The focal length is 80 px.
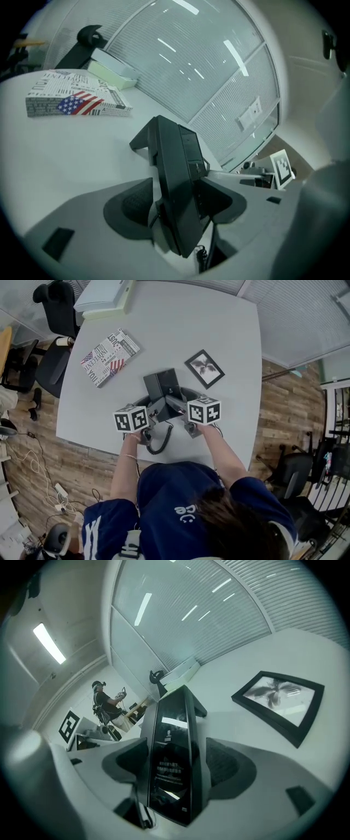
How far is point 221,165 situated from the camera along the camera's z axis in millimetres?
782

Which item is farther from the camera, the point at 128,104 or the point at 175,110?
the point at 175,110

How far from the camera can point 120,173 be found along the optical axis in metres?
0.112

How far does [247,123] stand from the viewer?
103.2 centimetres

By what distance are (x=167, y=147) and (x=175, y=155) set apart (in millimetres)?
15

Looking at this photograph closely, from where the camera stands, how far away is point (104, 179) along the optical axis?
0.088 metres

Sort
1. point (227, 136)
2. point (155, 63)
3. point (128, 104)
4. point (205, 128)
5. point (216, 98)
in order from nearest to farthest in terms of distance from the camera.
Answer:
point (128, 104)
point (155, 63)
point (216, 98)
point (205, 128)
point (227, 136)

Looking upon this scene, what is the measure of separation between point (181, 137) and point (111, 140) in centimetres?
13.8

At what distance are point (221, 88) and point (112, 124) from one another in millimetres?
949

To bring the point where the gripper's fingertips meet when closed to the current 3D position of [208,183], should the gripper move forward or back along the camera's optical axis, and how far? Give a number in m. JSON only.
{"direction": "back", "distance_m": 0.040}

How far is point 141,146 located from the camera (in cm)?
14.4

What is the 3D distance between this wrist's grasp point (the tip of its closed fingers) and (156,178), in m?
0.068

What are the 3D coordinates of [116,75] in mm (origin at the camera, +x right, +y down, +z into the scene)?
(-291, -315, 294)

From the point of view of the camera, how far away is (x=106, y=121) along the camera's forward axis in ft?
0.527

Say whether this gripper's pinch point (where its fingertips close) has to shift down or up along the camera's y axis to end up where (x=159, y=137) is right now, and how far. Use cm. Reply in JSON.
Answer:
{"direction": "up", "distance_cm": 5.5}

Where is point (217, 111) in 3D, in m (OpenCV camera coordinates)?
(0.477, -0.316, 0.856)

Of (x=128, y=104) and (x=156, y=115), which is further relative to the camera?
(x=156, y=115)

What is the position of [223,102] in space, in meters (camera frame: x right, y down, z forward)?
(0.527, -0.407, 0.804)

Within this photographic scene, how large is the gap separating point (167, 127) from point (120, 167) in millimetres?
102

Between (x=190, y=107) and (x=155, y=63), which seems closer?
(x=155, y=63)

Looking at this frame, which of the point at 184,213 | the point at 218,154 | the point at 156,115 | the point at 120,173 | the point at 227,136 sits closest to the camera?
the point at 184,213

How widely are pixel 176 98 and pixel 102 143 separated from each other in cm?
72.7

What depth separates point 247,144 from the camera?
53.31 inches

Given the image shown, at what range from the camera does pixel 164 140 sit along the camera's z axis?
96mm

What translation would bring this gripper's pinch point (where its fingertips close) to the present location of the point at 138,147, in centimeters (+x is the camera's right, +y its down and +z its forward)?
(-7.9, -3.7, 4.1)

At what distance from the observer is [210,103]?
0.796m

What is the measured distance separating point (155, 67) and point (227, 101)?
810 millimetres
